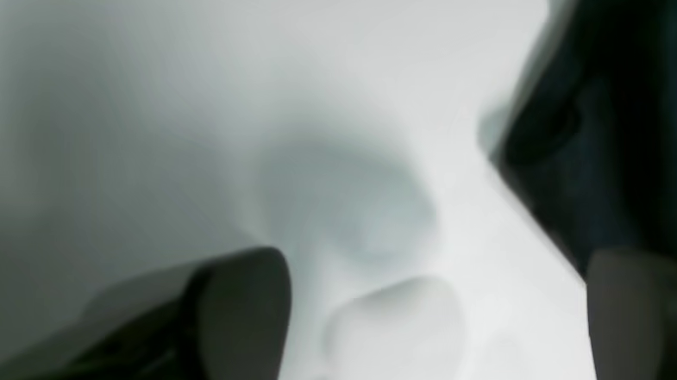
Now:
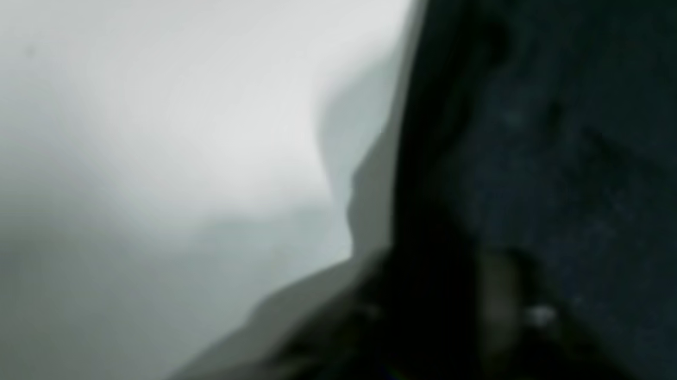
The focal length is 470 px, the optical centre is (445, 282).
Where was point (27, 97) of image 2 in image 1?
[315, 119]
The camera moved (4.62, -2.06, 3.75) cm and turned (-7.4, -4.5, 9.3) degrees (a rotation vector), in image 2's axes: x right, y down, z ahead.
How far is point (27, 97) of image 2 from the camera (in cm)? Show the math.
Match in image 1: (315, 119)
Lens distortion: too large to triangulate
Depth ≈ 8.9 cm
